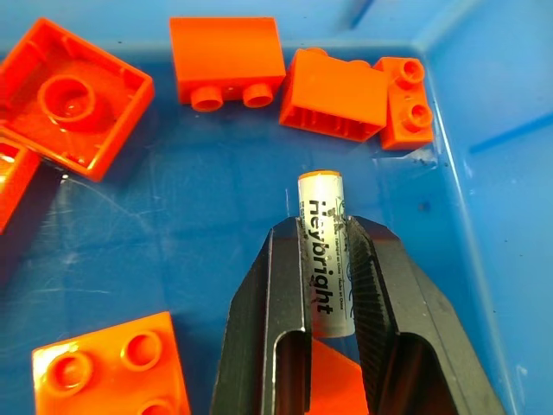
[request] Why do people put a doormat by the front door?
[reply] So people can wipe dirt off their shoes before coming inside.
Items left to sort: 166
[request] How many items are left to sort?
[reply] 166 items
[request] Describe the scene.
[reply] Two dark gripper jaws are closed around a white cylinder with printed text. Several orange-red toy building bricks lie around it in a blue plastic bin.
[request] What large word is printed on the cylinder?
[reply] Heybright
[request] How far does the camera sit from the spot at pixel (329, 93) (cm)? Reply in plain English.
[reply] Roughly 11.4 cm from the viewpoint.
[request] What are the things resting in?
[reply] They are resting in a blue plastic bin.
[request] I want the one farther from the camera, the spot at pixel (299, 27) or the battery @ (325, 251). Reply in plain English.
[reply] The spot at pixel (299, 27) is deeper.
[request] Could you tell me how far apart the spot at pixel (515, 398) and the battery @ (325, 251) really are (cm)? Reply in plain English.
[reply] They're about 9.7 cm apart.
